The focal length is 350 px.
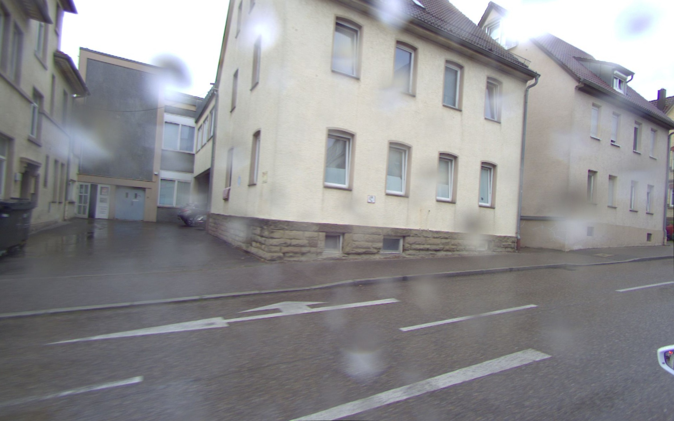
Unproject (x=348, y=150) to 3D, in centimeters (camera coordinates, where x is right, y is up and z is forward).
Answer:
(26, 175, 1003)

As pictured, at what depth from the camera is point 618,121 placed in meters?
17.6

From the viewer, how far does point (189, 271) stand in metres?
7.38

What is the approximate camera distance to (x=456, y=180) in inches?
475

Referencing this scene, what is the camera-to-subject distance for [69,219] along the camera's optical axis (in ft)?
57.4

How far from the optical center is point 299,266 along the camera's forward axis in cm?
896

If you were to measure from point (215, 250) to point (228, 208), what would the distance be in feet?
8.85

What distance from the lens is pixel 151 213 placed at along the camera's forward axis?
2332 centimetres

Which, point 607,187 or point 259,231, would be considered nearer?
point 259,231

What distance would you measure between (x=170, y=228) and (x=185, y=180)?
3.40 meters

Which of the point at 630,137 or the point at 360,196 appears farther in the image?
the point at 630,137

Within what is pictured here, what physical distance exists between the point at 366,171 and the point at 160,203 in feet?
61.3

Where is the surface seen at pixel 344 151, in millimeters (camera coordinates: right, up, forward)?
(139, 1733, 10076)

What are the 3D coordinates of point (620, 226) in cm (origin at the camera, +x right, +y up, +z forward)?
(1453, -65, 1792)

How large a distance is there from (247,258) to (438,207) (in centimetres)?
649

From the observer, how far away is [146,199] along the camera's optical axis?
23183mm

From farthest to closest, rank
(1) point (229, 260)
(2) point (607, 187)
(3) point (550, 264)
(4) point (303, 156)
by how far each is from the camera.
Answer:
(2) point (607, 187), (3) point (550, 264), (4) point (303, 156), (1) point (229, 260)

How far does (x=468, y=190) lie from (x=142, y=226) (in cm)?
2095

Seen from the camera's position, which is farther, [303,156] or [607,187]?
[607,187]

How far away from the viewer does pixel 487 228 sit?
12.9 meters

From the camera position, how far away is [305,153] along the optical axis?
9.23 meters

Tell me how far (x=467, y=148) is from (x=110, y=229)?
22.1 meters

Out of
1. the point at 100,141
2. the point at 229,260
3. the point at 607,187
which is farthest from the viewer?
the point at 100,141
